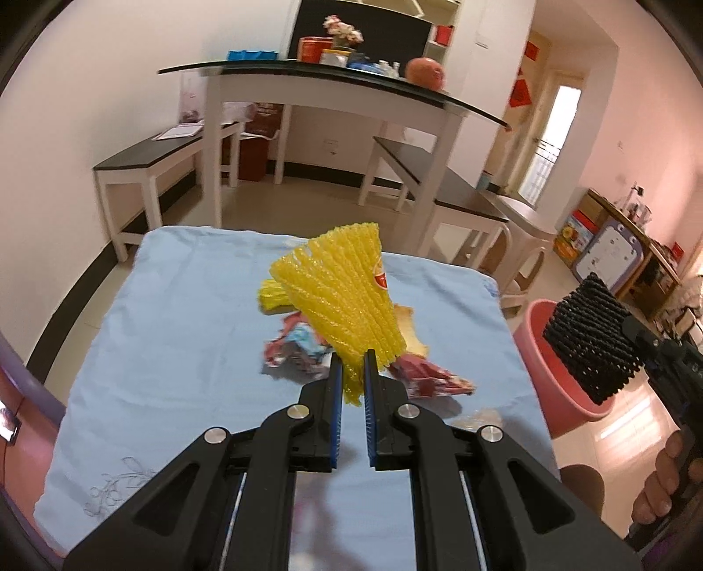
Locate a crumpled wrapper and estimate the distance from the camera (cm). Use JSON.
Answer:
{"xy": [299, 352], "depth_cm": 21.8}

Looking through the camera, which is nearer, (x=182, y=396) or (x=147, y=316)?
(x=182, y=396)

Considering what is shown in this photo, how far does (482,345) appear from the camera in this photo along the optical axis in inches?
11.99

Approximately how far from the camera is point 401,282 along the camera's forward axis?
1.175 feet

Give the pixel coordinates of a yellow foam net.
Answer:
(347, 298)

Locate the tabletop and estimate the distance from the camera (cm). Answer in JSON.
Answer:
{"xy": [176, 343], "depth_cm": 21.9}

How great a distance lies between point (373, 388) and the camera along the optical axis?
92mm

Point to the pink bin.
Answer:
(549, 352)

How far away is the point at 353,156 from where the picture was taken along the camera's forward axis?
66.53 inches

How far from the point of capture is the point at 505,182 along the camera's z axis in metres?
2.807

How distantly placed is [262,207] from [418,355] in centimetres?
135.4

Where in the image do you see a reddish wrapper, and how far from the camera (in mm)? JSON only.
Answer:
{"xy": [431, 378], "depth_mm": 221}

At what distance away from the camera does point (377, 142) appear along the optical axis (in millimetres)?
1298

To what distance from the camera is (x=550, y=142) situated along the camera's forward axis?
2.099 m

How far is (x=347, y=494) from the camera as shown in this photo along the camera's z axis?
6.43 inches

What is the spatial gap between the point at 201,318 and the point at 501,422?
333 millimetres

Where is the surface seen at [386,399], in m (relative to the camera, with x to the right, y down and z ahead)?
(0.012, 0.038, 0.088)

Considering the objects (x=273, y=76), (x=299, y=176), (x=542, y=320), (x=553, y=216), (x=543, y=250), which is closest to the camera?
(x=542, y=320)

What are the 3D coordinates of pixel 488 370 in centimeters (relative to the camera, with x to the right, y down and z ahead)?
(15.9, 9.5, 27.8)

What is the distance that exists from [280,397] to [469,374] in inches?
7.88

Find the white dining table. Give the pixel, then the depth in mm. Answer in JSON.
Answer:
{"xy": [334, 83], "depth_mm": 477}

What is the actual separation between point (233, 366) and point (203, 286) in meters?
0.110

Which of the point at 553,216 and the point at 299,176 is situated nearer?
the point at 299,176
